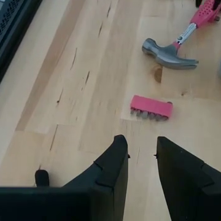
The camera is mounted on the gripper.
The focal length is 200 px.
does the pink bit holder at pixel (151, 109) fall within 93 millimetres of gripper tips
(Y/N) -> N
